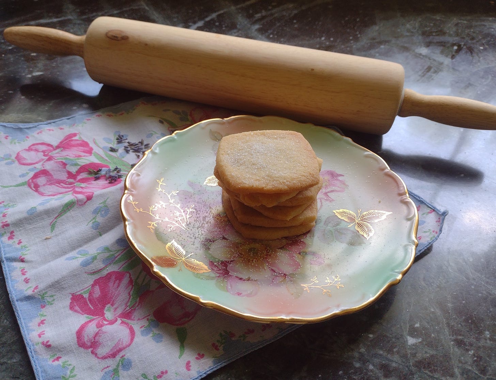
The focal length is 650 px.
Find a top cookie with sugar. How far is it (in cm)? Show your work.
Location: (267, 161)
Edge pixels: (216, 159), (319, 164)
Size in pixels = √((319 − 216)² + (164 − 159)²) = 103 px
Actual size ≈ 6.4 cm
Depth = focal length × actual size / size in pixels = 650 × 6.4 / 103 = 40.4 cm
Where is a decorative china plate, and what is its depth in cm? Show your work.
Location: (281, 265)
Edge pixels: (120, 208), (413, 247)
Size in pixels = √((413 − 120)² + (247 − 208)²) = 296 px
Actual size ≈ 19.0 cm
Depth = focal length × actual size / size in pixels = 650 × 19.0 / 296 = 41.7 cm
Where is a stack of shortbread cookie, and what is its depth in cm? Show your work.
Location: (268, 183)
Edge pixels: (244, 132), (293, 234)
Size in pixels = √((293 − 244)² + (234 − 132)²) = 113 px
Actual size ≈ 7.1 cm
Depth = focal length × actual size / size in pixels = 650 × 7.1 / 113 = 40.8 cm
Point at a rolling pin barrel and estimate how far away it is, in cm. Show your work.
Location: (245, 74)
Edge pixels: (86, 46), (399, 101)
Size in pixels = √((399 − 86)² + (101 − 46)²) = 318 px
Actual size ≈ 24.6 cm
Depth = focal length × actual size / size in pixels = 650 × 24.6 / 318 = 50.3 cm
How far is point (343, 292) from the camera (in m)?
0.387
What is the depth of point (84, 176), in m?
0.471
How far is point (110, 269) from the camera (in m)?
0.412
